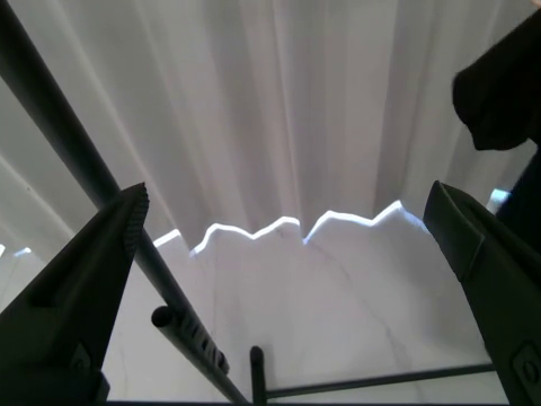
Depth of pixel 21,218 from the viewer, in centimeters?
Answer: 110.1 centimeters.
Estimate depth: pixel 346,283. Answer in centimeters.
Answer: 114.9 centimeters.
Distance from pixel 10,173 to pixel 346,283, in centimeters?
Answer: 102.5 centimeters.
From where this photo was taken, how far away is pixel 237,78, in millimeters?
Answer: 817 millimeters.
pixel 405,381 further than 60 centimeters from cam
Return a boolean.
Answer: True
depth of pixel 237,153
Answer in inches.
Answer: 39.4 inches.
